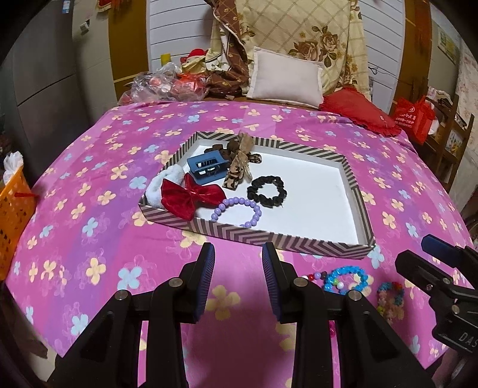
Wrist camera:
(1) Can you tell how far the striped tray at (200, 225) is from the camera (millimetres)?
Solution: 223 mm.
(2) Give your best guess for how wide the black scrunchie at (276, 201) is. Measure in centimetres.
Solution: 6.3 cm.
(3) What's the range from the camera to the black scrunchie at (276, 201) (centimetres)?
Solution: 27.6 cm.
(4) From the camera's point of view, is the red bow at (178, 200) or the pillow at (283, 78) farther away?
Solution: The pillow.
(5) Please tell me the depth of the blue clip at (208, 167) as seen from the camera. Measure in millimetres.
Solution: 296 mm.
